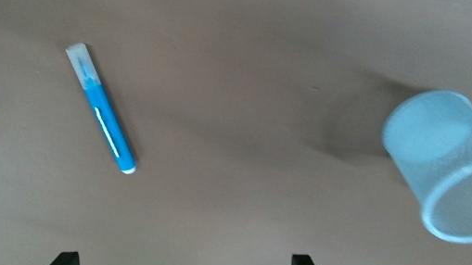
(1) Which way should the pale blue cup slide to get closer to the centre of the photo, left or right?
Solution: Left
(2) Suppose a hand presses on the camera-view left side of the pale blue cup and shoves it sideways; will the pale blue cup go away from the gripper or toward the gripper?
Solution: Away from the gripper
